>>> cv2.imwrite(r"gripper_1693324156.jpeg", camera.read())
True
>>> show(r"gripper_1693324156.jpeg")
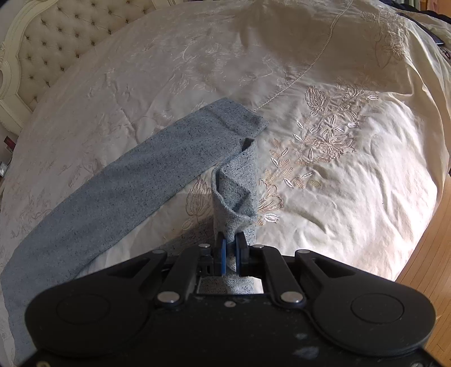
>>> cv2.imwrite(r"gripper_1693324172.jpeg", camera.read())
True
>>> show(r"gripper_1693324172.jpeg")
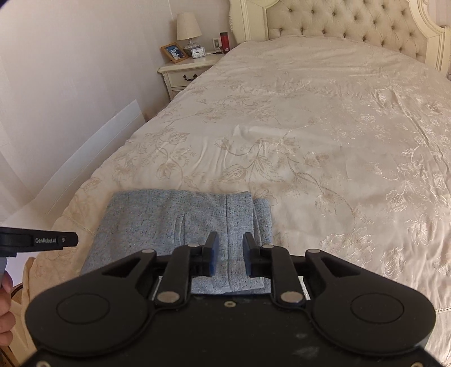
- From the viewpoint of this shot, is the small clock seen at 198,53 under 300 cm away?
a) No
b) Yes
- b) Yes
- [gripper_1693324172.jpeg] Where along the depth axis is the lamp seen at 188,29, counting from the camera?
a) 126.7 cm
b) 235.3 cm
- a) 126.7 cm
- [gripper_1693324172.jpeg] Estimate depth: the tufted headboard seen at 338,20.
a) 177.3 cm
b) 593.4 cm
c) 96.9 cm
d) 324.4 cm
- c) 96.9 cm
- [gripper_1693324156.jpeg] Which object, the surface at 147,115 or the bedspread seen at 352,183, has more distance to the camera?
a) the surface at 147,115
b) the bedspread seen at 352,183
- a) the surface at 147,115
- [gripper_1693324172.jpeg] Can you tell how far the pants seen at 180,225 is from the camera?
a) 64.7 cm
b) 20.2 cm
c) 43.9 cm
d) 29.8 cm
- d) 29.8 cm
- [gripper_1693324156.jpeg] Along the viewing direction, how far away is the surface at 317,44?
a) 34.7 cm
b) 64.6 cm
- a) 34.7 cm
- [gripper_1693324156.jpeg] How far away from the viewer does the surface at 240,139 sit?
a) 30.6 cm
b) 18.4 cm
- a) 30.6 cm
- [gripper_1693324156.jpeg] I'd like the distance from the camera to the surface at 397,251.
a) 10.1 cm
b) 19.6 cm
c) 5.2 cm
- b) 19.6 cm
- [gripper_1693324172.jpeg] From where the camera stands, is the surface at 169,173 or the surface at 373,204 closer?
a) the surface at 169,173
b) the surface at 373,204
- b) the surface at 373,204
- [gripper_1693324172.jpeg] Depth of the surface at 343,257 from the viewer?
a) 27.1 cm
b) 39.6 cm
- a) 27.1 cm
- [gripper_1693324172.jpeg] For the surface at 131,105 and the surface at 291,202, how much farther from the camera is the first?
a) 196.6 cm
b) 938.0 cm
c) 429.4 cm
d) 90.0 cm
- d) 90.0 cm
